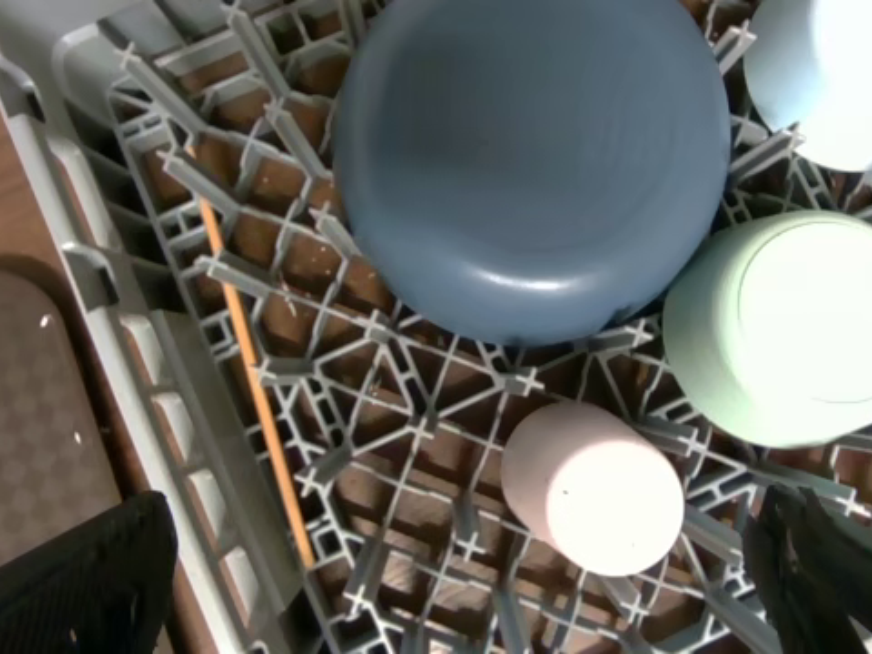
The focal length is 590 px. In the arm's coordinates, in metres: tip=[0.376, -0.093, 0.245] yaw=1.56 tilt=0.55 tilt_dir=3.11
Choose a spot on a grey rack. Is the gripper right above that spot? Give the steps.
Grey rack: pixel (444, 391)
Spot straight below the gripper: (449, 437)
Offset right in the image ≈ -0.003 m
Offset up in the image ≈ 0.026 m
Image right, in the arm's axes = (cos(yaw), sin(yaw)) = (cos(1.56), sin(1.56)) = (0.011, 1.000)
Image up, in the arm's axes = (-sin(yaw), cos(yaw)) = (-1.000, 0.011)
Move = offset right × image right + offset up × image up = -0.003 × (0.011, 1.000) + 0.026 × (-1.000, 0.011) = (-0.026, -0.003) m
New position = tip + move = (0.376, -0.093) + (-0.026, -0.003) = (0.350, -0.096) m
Distance to move = √((-0.026)² + (-0.003)²) = 0.026 m
Lined up (within 0.02 m)? 0.026 ≥ 0.02, so no
